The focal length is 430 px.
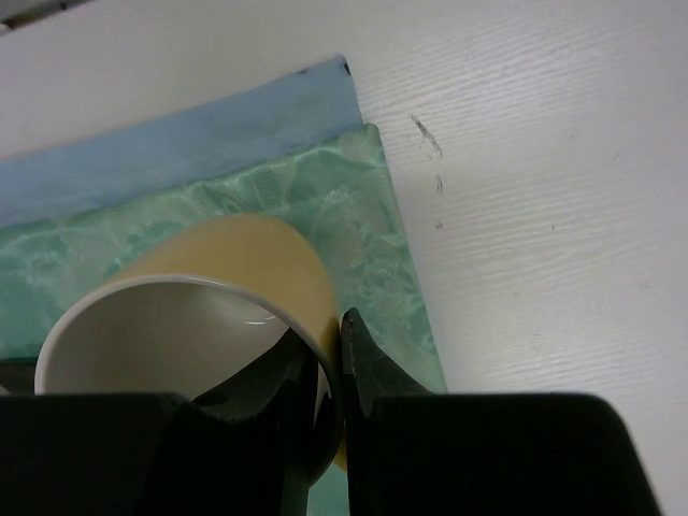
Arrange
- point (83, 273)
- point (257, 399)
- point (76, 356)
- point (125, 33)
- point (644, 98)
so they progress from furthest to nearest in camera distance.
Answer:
point (83, 273) > point (125, 33) > point (644, 98) > point (76, 356) > point (257, 399)

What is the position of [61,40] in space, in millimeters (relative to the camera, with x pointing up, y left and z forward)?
(127, 163, 241)

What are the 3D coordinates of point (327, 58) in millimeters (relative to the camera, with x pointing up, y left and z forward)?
(109, 10, 226)

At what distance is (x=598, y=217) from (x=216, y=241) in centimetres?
20.3

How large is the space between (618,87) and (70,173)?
31.1 centimetres

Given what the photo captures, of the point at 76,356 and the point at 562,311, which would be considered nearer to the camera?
the point at 76,356

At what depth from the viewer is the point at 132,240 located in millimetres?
254

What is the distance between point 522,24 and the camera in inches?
8.41

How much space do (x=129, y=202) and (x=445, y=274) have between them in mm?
191

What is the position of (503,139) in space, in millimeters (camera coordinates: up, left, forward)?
(65, -84, 226)

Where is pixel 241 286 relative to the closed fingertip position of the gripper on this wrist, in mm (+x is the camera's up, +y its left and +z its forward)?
(13, 21, -43)

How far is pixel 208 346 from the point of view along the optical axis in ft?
0.57

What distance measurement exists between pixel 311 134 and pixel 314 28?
55 mm

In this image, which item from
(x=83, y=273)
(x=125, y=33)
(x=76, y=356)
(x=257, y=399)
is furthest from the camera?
(x=83, y=273)

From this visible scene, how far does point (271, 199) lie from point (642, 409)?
253mm

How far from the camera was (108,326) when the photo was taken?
0.13 m

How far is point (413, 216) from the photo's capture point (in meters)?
0.24

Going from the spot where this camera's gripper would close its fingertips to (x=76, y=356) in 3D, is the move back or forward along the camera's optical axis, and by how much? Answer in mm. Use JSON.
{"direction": "back", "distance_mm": 27}

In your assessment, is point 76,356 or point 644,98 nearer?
point 76,356

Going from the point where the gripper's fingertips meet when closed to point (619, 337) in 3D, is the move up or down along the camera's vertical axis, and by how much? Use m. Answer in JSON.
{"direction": "down", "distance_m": 0.025}

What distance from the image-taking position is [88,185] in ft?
0.83

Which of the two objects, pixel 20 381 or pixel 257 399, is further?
pixel 20 381

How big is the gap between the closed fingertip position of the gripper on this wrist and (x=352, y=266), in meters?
0.10

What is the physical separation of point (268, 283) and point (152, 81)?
187 mm

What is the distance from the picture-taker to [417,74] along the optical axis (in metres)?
0.22

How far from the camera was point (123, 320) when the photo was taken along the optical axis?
141 mm

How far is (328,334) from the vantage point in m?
0.12
